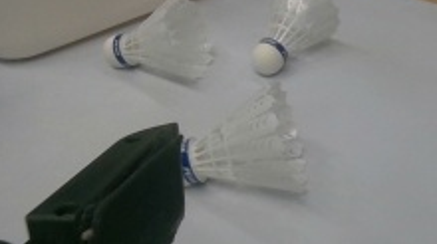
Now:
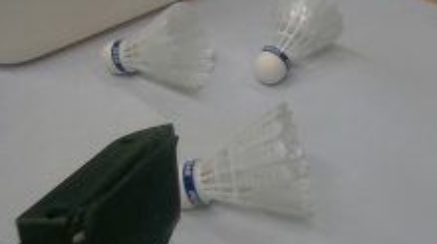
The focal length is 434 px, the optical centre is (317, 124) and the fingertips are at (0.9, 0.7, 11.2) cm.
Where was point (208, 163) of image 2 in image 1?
[203, 140]
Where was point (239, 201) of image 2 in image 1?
[233, 178]
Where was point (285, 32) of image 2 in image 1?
[281, 24]
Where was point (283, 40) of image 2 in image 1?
[279, 32]
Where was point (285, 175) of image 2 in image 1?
[277, 146]
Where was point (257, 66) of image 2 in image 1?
[254, 57]
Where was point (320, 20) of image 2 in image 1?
[316, 13]
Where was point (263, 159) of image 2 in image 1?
[255, 132]
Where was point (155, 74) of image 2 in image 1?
[155, 66]
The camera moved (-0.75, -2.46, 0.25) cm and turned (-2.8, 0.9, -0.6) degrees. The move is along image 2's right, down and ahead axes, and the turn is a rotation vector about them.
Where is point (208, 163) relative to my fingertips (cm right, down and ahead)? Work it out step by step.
In image 1: (203, 140)
Lens distortion: small
With the camera's turn undone = (203, 140) rotated by (2.8, -0.9, 0.6) degrees = (196, 118)
Disparity in y = 118 - 163 = -45 px
Pixels from centre = 118 - 124 = -6 px
Depth = (focal length * move down - pixels from centre * move ahead) / disparity = (434 * (-2.46) - (-6) * 0.25) / (-45) = (-1067.64 - (-1.5)) / (-45) = -1066.14 / (-45) = 23.7 cm
Right of the camera = (x - centre x) * depth / focal length = (208 - 317) * 23.7 / 434 = -6.0 cm
Down from the camera = (y - centre y) * depth / focal length = (163 - 124) * 23.7 / 434 = 2.1 cm
Offset = (right, down, depth) - fingertips = (-6.0, 2.1, 23.7) - (0.9, 0.7, 11.2) = (-6.9, 1.4, 12.5) cm
Between the fingers? no
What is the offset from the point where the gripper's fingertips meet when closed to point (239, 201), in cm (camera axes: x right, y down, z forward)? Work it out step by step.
In image 1: (233, 178)
Lens distortion: small
With the camera's turn undone = (233, 178) rotated by (2.8, -0.9, 0.6) degrees = (226, 156)
Disparity in y = 156 - 201 = -45 px
Pixels from centre = 156 - 124 = 32 px
Depth = (focal length * move down - pixels from centre * move ahead) / disparity = (434 * (-2.46) - 32 * 0.25) / (-45) = (-1067.64 - 8) / (-45) = -1075.64 / (-45) = 23.9 cm
Right of the camera = (x - centre x) * depth / focal length = (239 - 317) * 23.9 / 434 = -4.3 cm
Down from the camera = (y - centre y) * depth / focal length = (201 - 124) * 23.9 / 434 = 4.2 cm
Offset = (right, down, depth) - fingertips = (-4.3, 4.2, 23.9) - (0.9, 0.7, 11.2) = (-5.2, 3.5, 12.7) cm
Between the fingers? no
